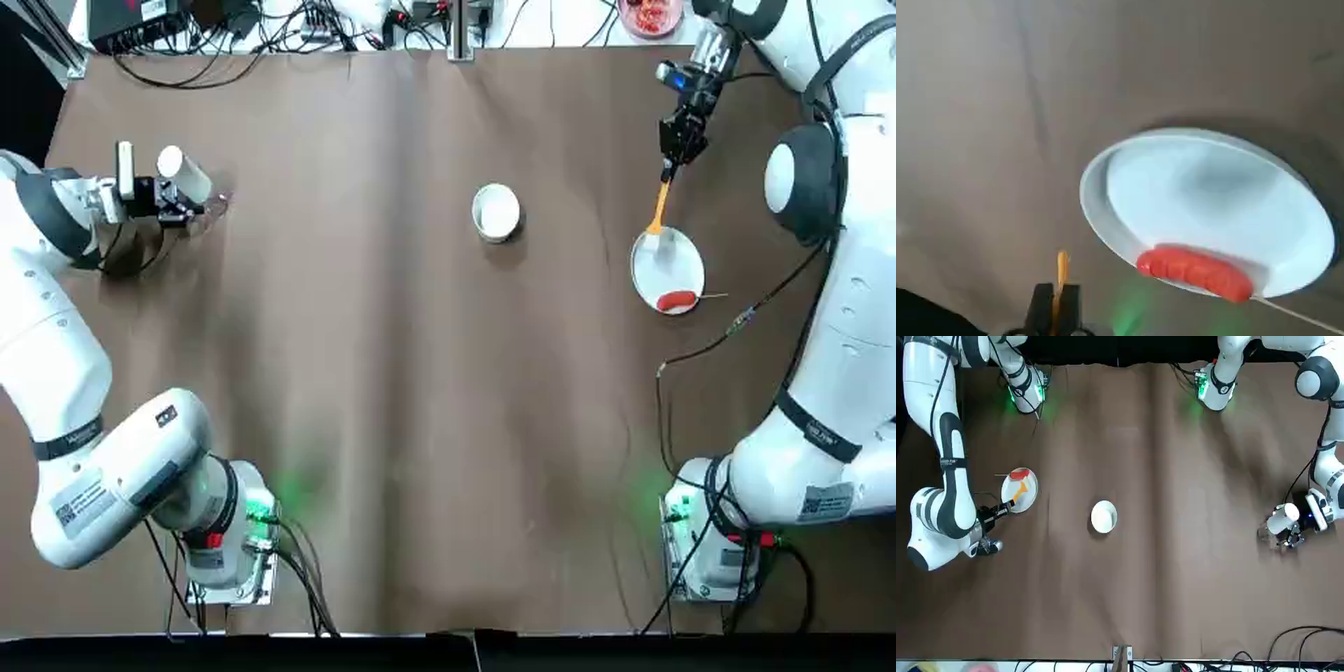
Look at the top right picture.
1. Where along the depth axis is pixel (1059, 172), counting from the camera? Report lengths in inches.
It's roughly 13.9 in from the lens.
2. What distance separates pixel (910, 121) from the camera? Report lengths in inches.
Depth: 14.9 in.
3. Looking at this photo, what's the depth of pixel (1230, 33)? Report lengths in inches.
About 8.6 in from the camera.
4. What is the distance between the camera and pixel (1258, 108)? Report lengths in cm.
It's 24.3 cm away.
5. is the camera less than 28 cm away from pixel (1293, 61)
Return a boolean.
True
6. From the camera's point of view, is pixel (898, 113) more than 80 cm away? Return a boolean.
False
